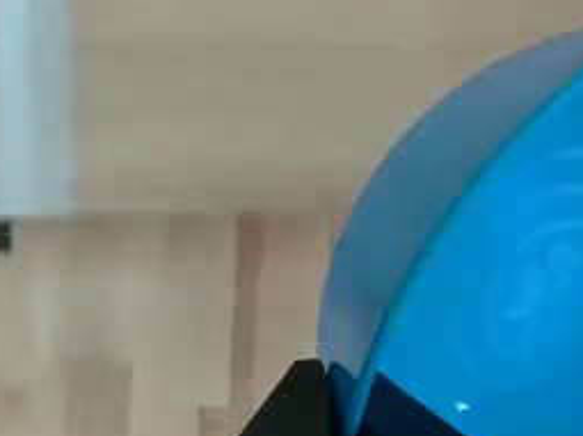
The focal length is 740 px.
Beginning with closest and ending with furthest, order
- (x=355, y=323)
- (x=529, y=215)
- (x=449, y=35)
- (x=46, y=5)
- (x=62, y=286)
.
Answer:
(x=355, y=323)
(x=529, y=215)
(x=46, y=5)
(x=449, y=35)
(x=62, y=286)

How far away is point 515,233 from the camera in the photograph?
13.6cm

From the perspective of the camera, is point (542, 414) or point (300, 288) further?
point (300, 288)

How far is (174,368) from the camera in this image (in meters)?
0.330

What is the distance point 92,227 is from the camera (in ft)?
1.087

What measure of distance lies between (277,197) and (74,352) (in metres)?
0.168

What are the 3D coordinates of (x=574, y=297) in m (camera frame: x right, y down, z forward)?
(0.055, 0.016, 0.144)

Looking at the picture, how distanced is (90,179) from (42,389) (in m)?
0.165

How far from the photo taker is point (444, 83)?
0.689 ft

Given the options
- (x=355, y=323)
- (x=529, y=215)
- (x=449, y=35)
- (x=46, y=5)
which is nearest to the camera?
(x=355, y=323)

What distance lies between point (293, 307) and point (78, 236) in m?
0.102

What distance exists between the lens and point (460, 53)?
0.212 m

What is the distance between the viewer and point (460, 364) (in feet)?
0.457

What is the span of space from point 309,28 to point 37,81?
0.073 metres

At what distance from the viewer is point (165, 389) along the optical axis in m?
0.329

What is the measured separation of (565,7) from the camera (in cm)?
21.9

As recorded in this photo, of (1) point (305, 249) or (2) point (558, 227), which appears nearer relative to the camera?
(2) point (558, 227)

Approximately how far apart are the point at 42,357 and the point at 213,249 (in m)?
0.090

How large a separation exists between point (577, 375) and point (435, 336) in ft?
0.112

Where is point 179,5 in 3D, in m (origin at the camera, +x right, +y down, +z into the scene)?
(-0.030, -0.055, 0.200)

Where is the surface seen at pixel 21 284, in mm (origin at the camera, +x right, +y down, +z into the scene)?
(-119, 29, 323)

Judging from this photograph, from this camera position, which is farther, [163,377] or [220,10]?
[163,377]

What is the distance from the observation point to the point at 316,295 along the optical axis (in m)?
0.346
